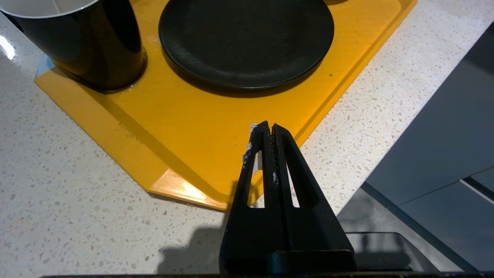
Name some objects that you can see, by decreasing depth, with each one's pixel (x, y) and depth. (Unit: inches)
- black plate: [240, 44], 11.5 in
- yellow tray: [178, 138], 9.8 in
- black mug: [98, 42], 8.4 in

